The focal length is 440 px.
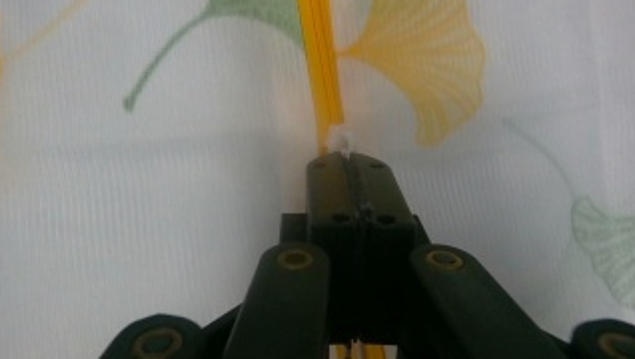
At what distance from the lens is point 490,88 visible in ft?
0.408

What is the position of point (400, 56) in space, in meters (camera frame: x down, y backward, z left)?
(-0.035, -0.123, -0.023)

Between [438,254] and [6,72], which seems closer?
[438,254]

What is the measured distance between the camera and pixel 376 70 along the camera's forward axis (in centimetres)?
12.3

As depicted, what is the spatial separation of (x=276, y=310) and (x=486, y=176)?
0.276 ft

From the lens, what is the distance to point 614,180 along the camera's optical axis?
12.7 cm

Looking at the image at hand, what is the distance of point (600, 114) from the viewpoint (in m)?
0.127

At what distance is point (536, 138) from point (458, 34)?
0.037 metres

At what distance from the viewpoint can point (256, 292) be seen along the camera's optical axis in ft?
0.209

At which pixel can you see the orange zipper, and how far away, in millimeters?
(318,34), 123 millimeters

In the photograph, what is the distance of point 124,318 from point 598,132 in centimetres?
14.0

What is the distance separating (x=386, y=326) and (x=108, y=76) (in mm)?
94

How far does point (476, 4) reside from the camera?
125 mm

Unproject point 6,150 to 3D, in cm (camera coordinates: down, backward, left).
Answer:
(-0.8, -11.1, 8.2)

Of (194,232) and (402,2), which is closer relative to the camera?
(194,232)

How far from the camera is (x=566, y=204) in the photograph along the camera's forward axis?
0.124 m

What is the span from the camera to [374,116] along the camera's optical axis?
0.358 ft

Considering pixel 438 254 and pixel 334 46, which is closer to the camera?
pixel 438 254
